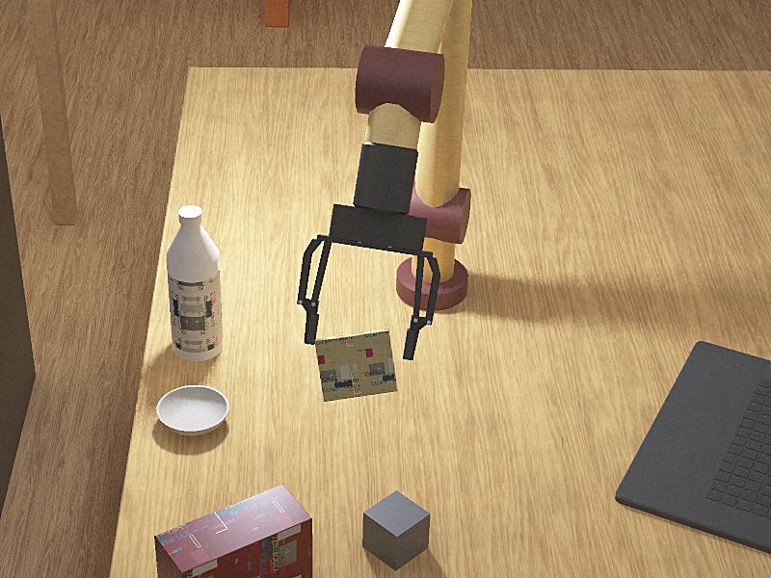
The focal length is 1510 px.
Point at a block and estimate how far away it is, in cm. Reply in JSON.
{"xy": [395, 530], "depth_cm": 170.8}
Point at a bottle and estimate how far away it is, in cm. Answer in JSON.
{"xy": [194, 290], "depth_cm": 197.5}
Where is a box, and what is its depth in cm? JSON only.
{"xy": [356, 364], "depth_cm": 170.8}
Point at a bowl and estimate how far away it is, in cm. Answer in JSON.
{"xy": [193, 409], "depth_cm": 195.2}
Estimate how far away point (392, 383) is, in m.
1.709
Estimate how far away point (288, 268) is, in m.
2.231
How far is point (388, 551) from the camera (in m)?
1.724
